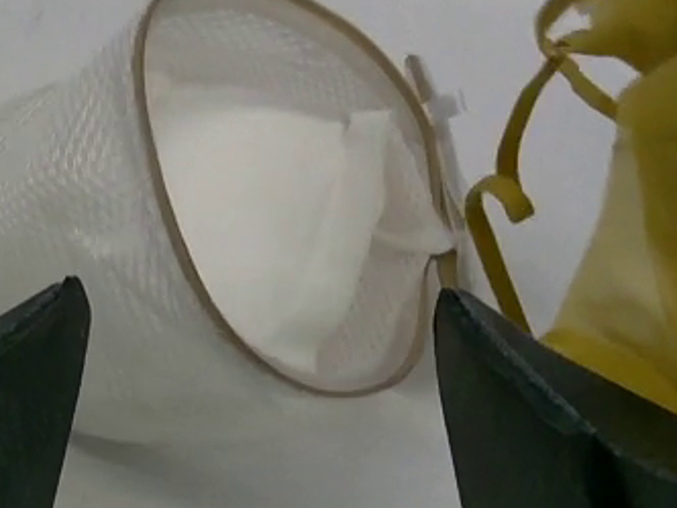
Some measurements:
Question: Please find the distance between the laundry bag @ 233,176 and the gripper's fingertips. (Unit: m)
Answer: 0.177

